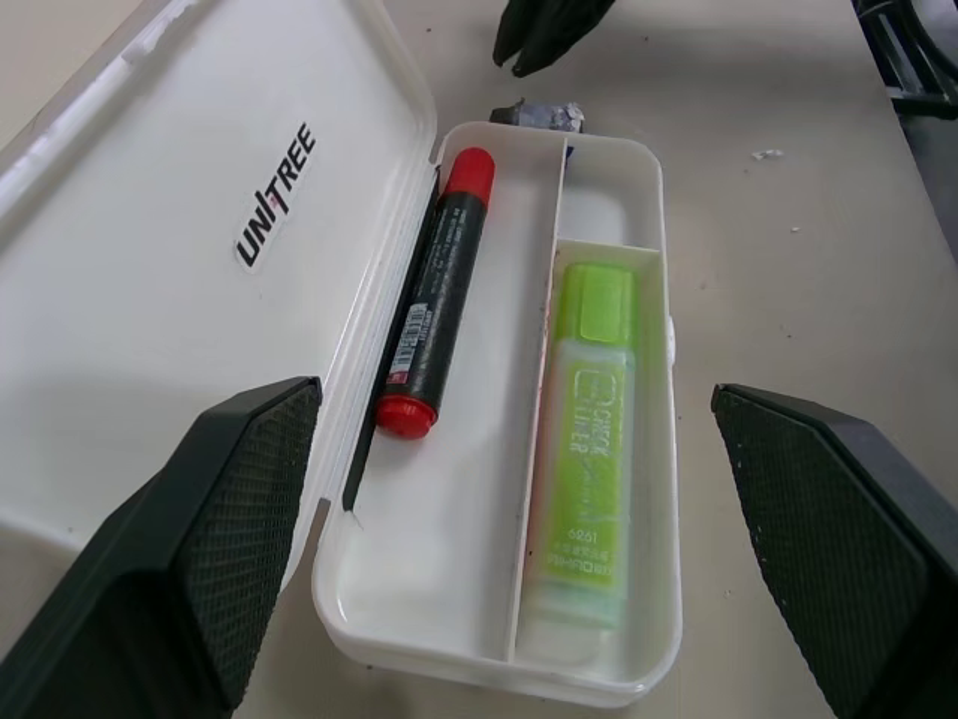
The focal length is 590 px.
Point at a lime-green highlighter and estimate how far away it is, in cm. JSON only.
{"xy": [577, 557], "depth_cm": 14.3}
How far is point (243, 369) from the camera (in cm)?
14.3
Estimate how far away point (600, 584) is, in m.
0.14
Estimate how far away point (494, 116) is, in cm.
25.4
